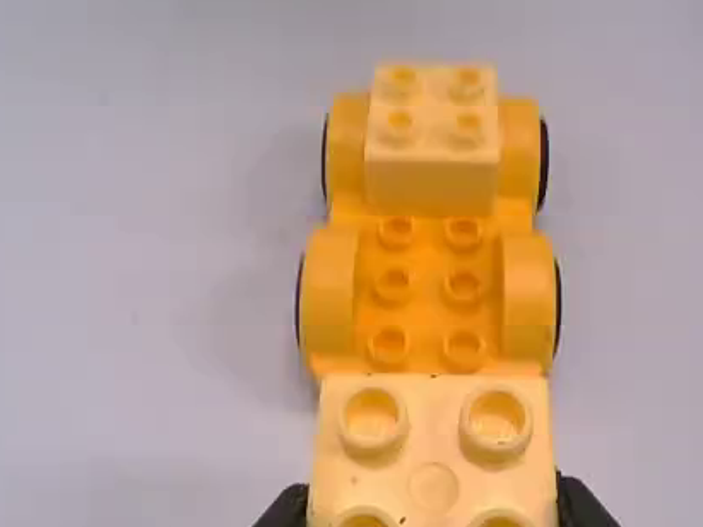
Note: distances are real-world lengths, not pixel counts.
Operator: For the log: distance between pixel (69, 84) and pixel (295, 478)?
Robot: around 0.164 meters
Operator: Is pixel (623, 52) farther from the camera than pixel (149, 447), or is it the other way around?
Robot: pixel (623, 52)
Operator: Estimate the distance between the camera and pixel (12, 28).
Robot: around 0.263 meters
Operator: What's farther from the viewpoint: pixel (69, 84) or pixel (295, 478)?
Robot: pixel (69, 84)
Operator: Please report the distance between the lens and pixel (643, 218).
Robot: around 0.189 meters
